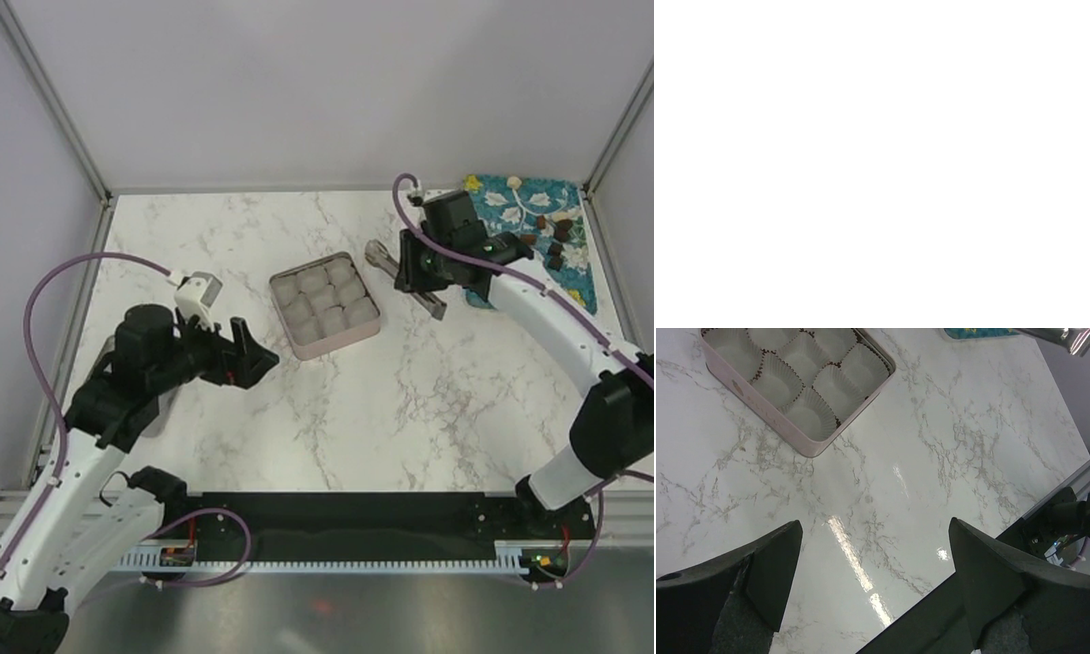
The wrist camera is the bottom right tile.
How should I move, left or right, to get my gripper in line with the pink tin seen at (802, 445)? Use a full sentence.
The pink tin seen at (802, 445) is positioned to the gripper's left.
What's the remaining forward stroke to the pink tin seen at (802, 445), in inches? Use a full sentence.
To be level with the pink tin seen at (802, 445), the gripper must still advance 6.8 inches.
